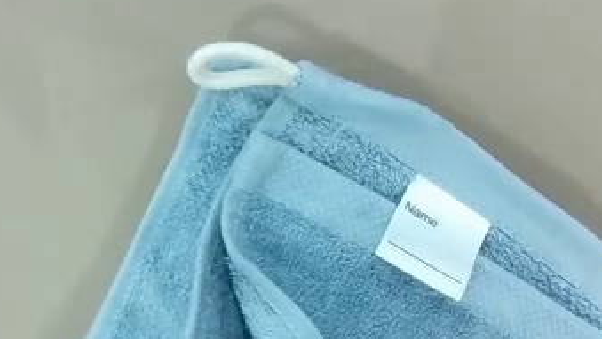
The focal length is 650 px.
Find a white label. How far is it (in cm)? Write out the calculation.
Position in the image: (432, 236)
Edge pixels: (414, 278), (457, 200)
Size in pixels = sqrt((457 - 414)^2 + (278 - 200)^2) = 89 px
Real size ≈ 2.8 cm
Depth = focal length * real size / size in pixels = 650 * 2.8 / 89 = 20.4 cm
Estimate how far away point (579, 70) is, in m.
0.196
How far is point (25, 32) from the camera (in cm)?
21.3
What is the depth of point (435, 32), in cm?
19.9
